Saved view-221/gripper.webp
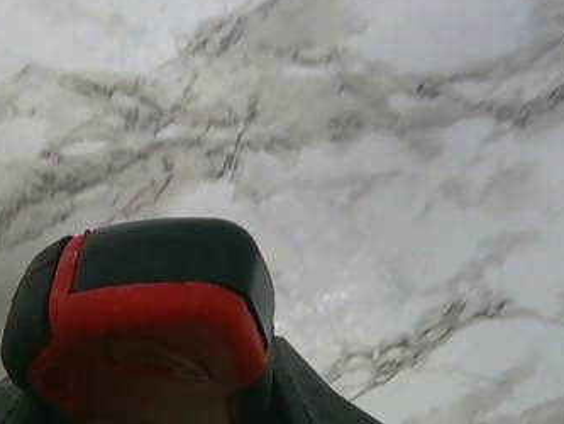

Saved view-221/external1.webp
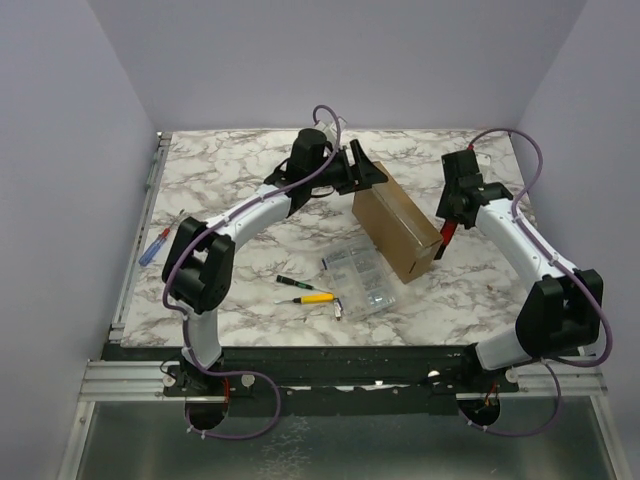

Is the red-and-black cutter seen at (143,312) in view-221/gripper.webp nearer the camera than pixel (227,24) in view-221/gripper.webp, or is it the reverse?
the red-and-black cutter seen at (143,312) in view-221/gripper.webp

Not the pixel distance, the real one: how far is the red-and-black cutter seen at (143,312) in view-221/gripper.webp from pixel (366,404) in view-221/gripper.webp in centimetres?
24.3cm

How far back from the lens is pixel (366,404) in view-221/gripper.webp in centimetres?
29.9cm

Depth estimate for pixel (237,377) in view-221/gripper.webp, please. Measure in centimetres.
8.6cm

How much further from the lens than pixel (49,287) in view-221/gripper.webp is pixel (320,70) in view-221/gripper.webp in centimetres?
20.3cm

